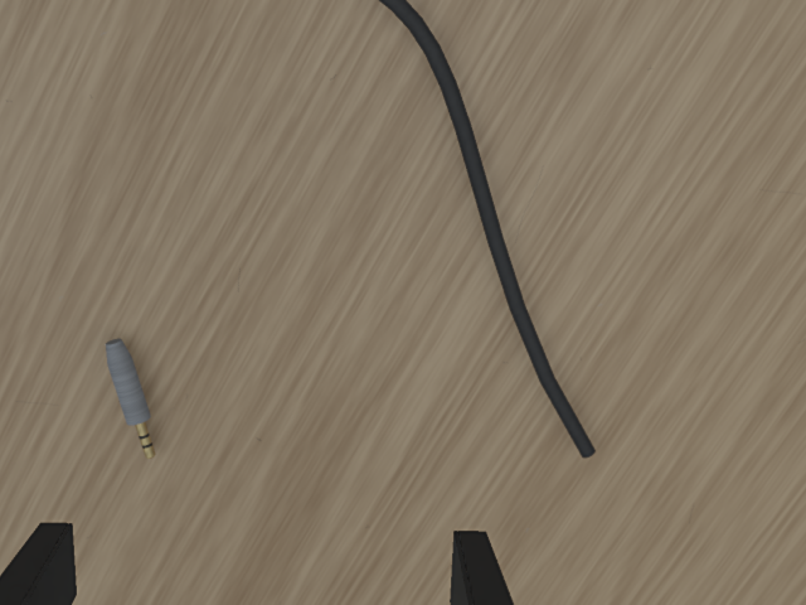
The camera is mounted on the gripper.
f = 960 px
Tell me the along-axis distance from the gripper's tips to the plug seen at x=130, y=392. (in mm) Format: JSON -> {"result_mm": 146}
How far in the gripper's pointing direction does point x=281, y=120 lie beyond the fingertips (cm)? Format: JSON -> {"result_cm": 15.4}
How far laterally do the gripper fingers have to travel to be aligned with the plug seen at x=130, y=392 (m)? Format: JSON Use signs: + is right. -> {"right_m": -0.057}
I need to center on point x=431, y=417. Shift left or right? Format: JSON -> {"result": "right"}
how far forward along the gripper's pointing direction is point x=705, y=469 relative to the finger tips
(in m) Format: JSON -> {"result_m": 0.159}
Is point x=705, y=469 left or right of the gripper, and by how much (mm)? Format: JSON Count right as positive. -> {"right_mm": 139}
